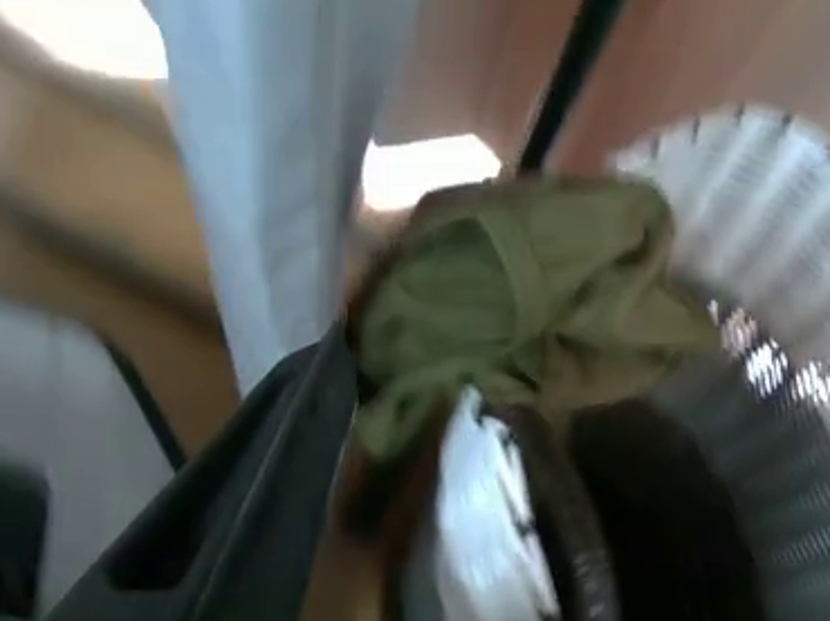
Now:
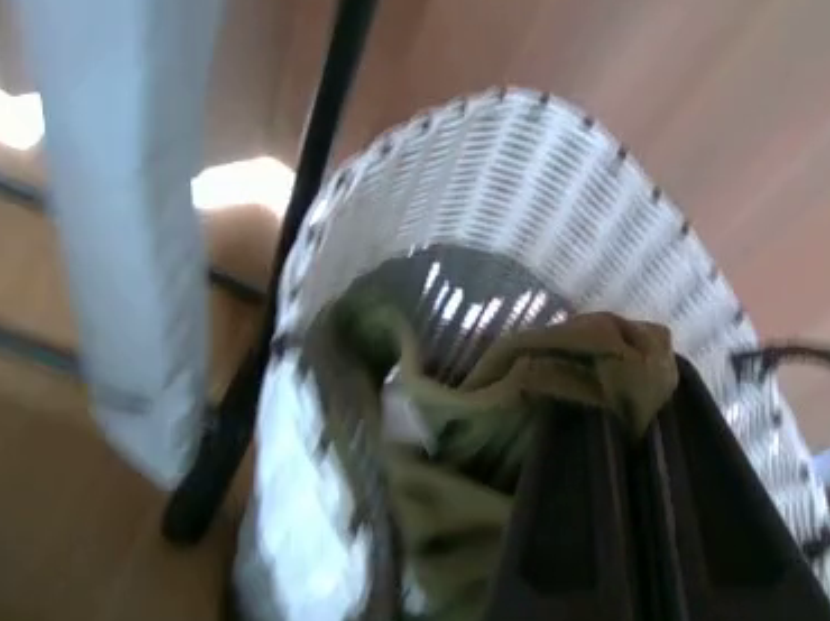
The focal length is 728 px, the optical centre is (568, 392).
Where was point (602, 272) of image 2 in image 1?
[824, 317]
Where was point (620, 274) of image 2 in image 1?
out of view
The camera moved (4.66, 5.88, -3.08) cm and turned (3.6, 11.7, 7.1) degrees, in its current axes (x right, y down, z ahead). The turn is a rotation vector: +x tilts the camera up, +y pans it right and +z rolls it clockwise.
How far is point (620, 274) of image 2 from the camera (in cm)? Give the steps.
Match in image 1: out of view, so can't triangulate
Estimated depth ≈ 59.9 cm
